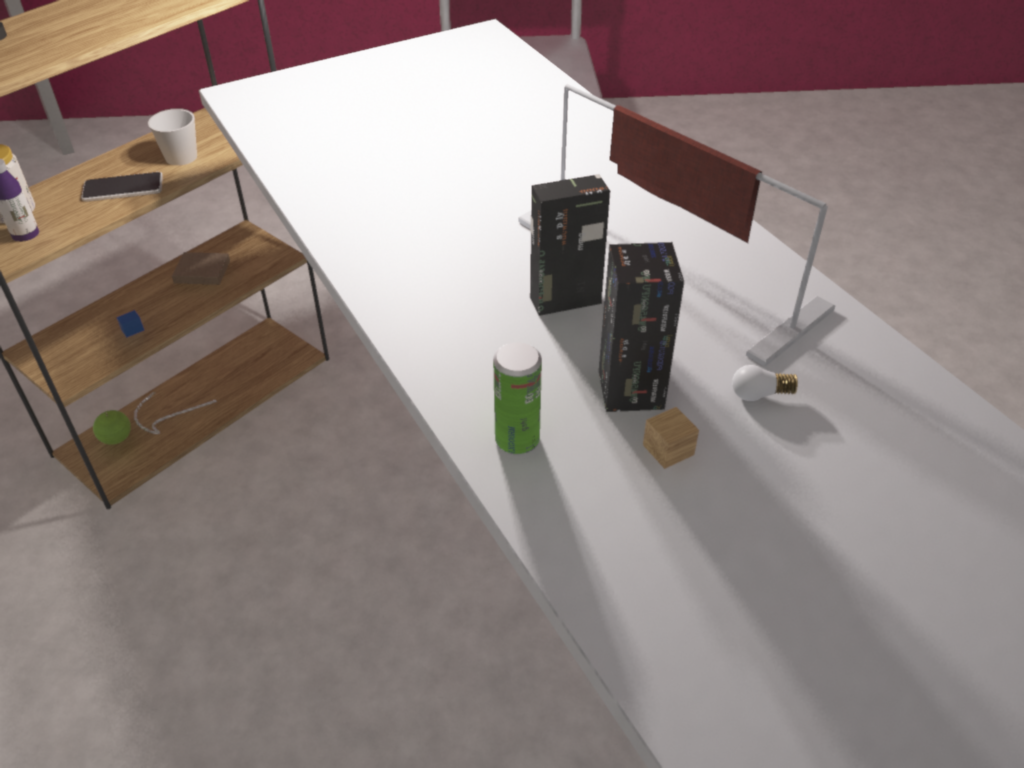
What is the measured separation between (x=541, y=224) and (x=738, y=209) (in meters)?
0.252

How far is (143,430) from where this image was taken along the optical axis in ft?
7.566

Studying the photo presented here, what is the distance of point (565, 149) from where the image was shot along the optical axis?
141.1 centimetres

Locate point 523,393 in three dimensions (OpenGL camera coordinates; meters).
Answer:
(0.012, -0.010, -1.042)

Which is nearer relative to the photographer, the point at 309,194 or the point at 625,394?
the point at 625,394

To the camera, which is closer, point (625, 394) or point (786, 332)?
point (625, 394)

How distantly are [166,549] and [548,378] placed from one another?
4.035 ft

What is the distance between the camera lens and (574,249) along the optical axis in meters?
1.233

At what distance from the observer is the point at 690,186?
125.5cm

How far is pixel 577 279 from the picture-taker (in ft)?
4.163

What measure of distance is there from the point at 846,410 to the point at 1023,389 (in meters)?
1.534

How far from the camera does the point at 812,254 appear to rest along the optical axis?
1.173 meters

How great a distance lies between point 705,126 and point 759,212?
1.766 feet

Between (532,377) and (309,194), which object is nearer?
(532,377)

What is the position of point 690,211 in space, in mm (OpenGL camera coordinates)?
(243, 234, -1304)

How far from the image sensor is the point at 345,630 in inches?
76.01

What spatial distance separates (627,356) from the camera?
110.1 cm
